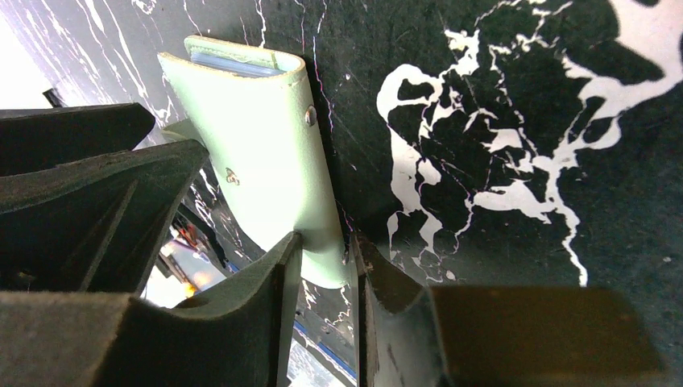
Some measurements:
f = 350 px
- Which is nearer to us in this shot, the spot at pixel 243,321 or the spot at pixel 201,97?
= spot at pixel 243,321
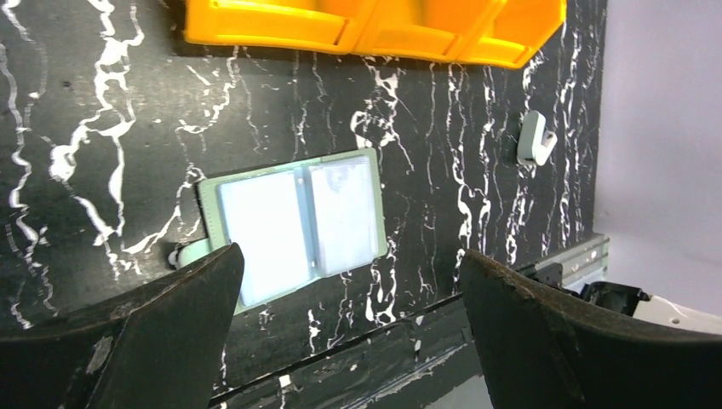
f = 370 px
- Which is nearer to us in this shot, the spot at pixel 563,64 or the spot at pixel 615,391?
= spot at pixel 615,391
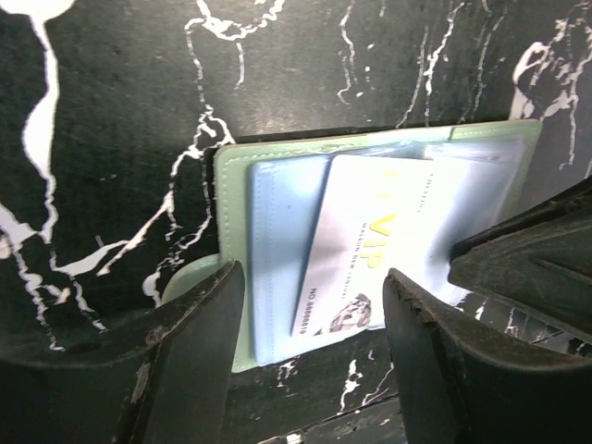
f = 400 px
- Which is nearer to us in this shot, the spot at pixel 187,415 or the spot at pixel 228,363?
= spot at pixel 187,415
